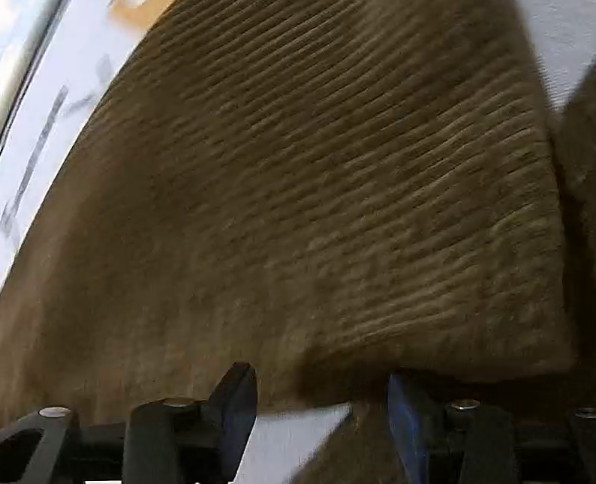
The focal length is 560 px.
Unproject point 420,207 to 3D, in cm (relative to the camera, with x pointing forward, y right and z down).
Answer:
(14.9, 3.3, -0.9)

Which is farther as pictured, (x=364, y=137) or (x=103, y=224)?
(x=103, y=224)

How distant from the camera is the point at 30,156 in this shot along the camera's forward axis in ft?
1.221

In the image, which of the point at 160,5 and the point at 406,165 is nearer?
the point at 406,165

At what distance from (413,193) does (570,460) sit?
9.0 centimetres

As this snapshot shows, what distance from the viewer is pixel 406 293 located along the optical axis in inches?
5.70

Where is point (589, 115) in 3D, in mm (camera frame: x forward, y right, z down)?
(139, 81, -36)

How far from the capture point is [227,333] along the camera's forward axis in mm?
172

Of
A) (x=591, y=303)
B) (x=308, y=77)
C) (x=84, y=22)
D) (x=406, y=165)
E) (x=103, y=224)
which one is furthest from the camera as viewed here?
(x=84, y=22)

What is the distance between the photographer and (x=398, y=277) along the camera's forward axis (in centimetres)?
14.7

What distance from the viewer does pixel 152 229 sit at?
0.196 meters

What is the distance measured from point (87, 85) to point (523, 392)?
0.315 metres

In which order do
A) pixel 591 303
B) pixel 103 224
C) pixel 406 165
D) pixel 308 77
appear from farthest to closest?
pixel 103 224 > pixel 308 77 > pixel 406 165 > pixel 591 303

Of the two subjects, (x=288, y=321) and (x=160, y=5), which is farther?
(x=160, y=5)

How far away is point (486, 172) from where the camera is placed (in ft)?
0.467

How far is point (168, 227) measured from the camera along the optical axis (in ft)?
0.633

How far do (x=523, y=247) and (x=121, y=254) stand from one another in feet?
0.457

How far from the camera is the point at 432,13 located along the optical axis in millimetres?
160

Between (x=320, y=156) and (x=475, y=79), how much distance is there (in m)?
0.052

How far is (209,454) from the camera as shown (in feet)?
0.288

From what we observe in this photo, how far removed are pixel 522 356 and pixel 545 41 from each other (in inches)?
4.04

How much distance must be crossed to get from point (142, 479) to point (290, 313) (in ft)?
0.308

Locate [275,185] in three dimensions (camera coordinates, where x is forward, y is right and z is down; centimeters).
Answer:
(17.5, -0.7, -1.8)
